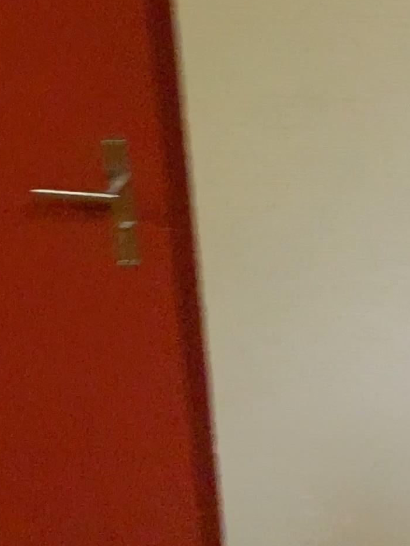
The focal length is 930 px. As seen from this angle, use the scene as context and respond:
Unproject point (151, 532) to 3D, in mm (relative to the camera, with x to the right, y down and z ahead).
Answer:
(-98, 478, 1798)

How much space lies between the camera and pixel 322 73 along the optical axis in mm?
1298

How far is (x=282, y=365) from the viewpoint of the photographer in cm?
153

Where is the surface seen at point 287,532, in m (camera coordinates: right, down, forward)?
(0.14, 0.45, 1.68)

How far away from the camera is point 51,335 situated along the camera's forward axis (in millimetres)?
1638

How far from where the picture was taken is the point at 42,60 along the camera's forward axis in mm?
1411

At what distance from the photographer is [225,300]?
152 centimetres

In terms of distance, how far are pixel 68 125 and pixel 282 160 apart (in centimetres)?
35

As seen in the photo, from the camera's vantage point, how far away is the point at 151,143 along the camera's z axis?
1437 mm

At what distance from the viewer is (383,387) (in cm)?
151

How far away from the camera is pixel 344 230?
4.59 feet

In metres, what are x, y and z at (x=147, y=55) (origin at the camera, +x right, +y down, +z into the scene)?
(-0.09, -0.33, 1.38)

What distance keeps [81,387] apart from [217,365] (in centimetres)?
26

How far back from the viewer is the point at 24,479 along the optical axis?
1.80m
